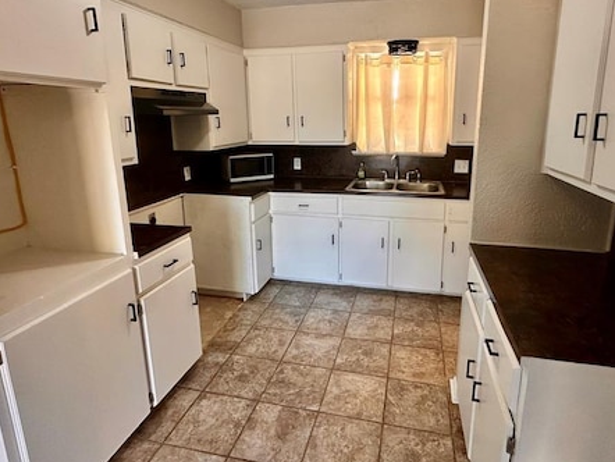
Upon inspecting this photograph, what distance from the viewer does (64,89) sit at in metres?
1.55

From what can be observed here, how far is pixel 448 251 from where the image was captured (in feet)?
9.57

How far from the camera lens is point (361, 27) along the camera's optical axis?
294 centimetres

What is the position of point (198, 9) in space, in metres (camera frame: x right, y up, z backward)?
(-0.81, 1.67, -2.60)

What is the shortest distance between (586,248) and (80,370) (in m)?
2.27

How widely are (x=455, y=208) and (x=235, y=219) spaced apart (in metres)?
1.78

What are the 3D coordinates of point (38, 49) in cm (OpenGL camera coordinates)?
(-91, 62, -123)

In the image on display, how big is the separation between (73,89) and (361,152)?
2395mm

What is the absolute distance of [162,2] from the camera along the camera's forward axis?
2256mm

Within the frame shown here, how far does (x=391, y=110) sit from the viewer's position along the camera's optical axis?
10.4 ft

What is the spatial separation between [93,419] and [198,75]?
2.16 metres

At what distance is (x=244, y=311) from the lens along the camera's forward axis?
3067 mm

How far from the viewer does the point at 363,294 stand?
326 cm

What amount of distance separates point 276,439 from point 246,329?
1005mm

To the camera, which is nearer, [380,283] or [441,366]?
[441,366]

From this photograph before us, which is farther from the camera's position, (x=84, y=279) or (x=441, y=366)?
(x=441, y=366)

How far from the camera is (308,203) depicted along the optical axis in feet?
10.4

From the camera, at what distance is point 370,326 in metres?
2.78

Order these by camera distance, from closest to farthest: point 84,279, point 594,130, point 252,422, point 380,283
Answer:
1. point 594,130
2. point 84,279
3. point 252,422
4. point 380,283

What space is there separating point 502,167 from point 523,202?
0.65 feet

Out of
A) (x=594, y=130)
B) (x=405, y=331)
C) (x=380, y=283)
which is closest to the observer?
(x=594, y=130)

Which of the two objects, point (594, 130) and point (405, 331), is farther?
point (405, 331)

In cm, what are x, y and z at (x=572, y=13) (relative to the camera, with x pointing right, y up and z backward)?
(106, 87, -128)
